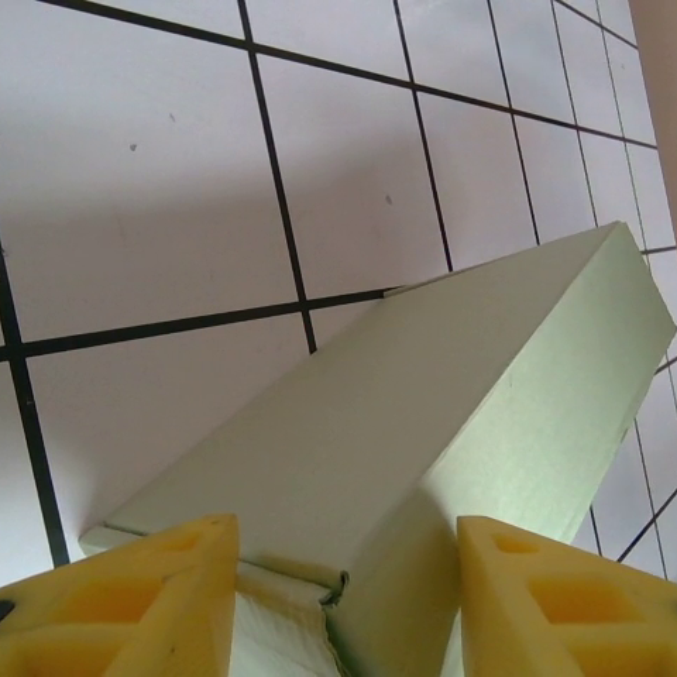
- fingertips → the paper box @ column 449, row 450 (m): 0.024
